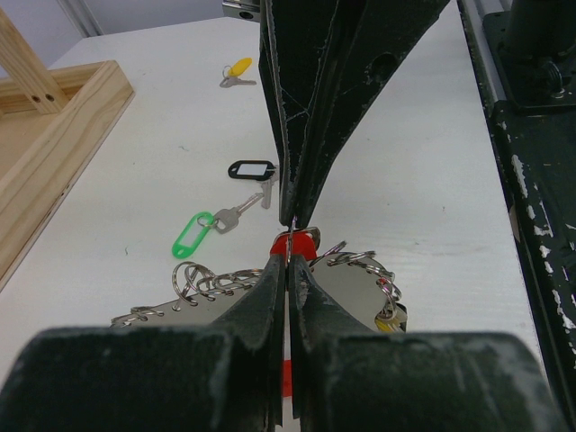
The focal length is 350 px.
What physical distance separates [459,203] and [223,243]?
7.41 inches

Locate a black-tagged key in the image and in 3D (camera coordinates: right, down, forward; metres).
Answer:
(252, 169), at (-0.039, -0.043, 0.335)

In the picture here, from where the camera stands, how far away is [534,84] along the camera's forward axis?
0.325 m

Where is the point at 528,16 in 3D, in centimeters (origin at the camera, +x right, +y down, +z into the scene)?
(21.8, -18.4, 32.2)

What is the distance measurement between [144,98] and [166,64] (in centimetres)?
9.6

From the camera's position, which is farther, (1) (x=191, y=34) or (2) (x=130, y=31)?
(2) (x=130, y=31)

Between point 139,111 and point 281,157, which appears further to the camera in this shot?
point 139,111

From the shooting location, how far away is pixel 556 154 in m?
0.277

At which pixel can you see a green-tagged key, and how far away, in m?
(193, 234), 0.300 m

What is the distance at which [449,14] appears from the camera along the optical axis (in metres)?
0.468

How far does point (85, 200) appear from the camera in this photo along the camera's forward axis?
0.363m

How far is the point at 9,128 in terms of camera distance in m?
0.495

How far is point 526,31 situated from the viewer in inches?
13.01

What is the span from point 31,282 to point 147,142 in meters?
0.188

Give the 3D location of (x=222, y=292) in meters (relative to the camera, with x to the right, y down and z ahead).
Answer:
(-0.033, 0.036, 0.163)

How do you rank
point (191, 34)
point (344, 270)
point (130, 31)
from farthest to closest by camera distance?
point (130, 31) → point (191, 34) → point (344, 270)

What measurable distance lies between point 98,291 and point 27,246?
10.8cm

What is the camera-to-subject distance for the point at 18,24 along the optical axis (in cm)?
61.4

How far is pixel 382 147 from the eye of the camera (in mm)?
325
